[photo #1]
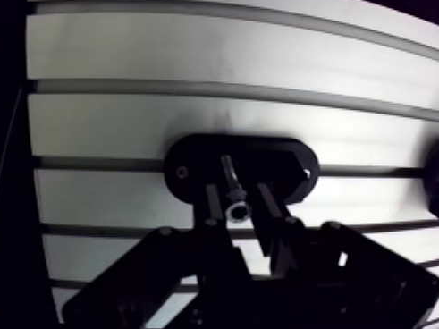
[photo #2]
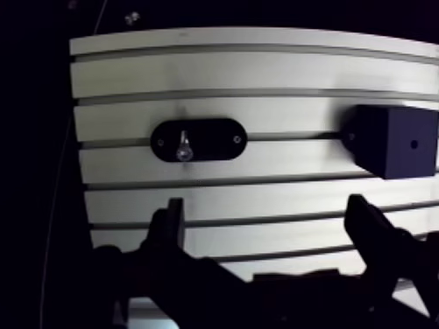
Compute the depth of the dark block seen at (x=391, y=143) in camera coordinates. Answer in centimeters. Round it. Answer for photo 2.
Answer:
about 31 cm
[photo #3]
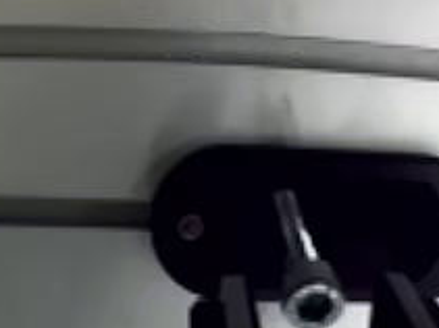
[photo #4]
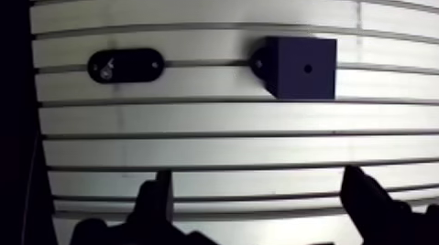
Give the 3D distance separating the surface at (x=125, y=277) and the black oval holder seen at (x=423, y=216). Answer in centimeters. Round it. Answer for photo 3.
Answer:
about 9 cm
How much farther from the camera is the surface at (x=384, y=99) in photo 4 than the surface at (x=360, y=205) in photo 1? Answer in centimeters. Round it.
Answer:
24 cm
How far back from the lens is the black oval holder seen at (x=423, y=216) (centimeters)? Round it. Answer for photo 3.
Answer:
about 23 cm
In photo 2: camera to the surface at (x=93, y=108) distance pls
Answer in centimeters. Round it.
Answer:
about 35 cm
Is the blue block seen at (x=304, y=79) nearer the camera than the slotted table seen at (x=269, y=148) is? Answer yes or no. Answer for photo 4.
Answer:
yes
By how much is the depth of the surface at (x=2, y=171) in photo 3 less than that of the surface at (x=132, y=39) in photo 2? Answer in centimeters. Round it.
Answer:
11 cm
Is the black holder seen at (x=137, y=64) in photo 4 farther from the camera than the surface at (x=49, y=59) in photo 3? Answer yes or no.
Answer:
yes
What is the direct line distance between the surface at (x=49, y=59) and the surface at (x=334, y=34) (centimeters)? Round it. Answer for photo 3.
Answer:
about 8 cm
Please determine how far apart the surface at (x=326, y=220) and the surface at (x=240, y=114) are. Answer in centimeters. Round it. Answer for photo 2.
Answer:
about 17 cm
